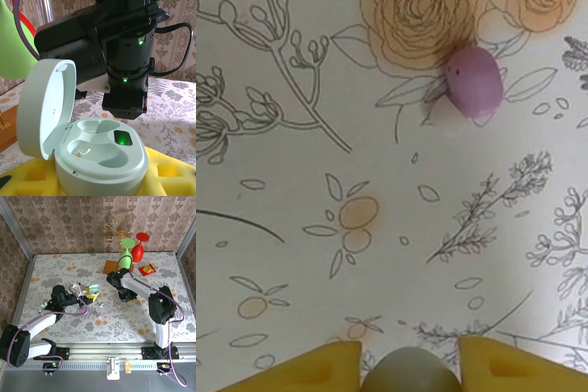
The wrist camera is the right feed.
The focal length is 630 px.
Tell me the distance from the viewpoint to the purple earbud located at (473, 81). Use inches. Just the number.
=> 7
